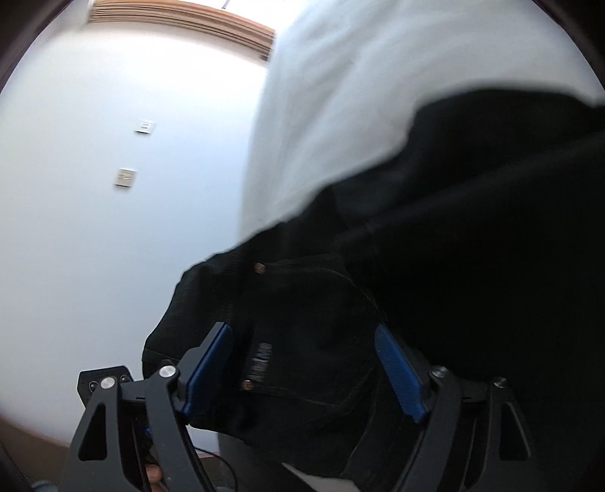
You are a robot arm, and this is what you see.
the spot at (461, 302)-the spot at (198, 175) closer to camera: the spot at (461, 302)
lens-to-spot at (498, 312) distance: 7.3 cm
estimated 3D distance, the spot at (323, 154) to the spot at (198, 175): 104.5 cm
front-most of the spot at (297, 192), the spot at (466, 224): the spot at (466, 224)
